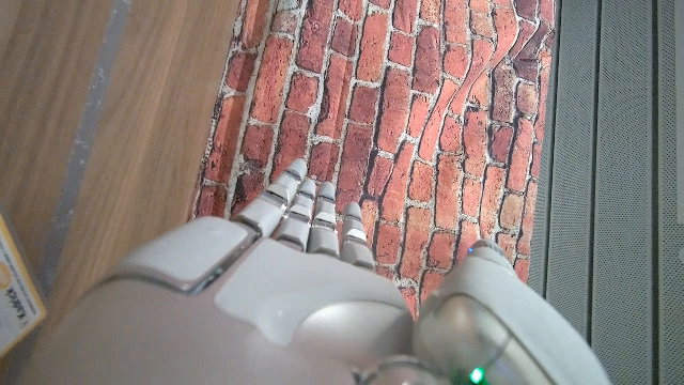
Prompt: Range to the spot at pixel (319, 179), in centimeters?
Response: Close to 50.3 cm.

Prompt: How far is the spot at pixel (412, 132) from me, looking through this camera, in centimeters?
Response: Close to 55.6 cm.

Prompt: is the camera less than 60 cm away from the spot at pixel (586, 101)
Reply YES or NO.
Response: NO

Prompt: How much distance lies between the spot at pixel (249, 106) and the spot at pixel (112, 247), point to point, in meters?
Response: The distance is about 0.340 m.

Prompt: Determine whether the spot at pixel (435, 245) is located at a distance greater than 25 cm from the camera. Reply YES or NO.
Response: YES

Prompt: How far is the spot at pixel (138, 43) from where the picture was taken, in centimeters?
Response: It's 27.4 cm away.

